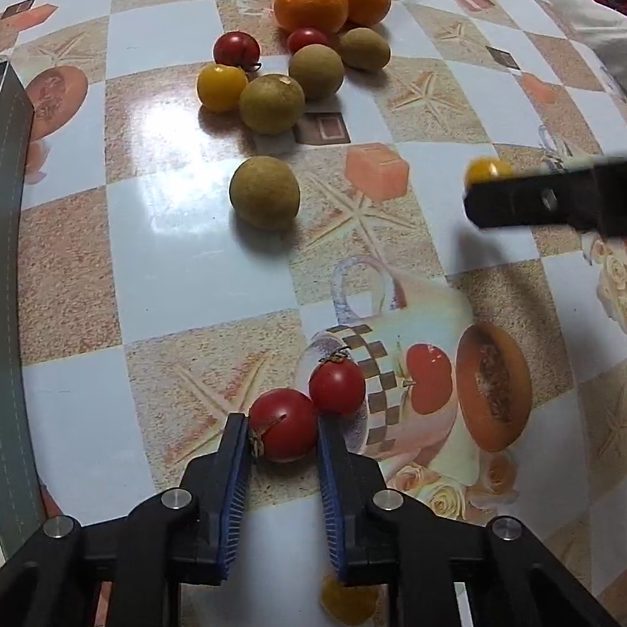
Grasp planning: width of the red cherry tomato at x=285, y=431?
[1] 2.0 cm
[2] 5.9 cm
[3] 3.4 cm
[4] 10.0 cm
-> [1] 2.0 cm
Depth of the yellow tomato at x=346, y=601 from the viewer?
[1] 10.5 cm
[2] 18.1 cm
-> [1] 10.5 cm
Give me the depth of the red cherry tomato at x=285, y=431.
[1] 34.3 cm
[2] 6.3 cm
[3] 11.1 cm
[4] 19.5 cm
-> [3] 11.1 cm
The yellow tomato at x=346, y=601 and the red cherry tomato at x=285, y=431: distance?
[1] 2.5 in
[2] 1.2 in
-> [1] 2.5 in
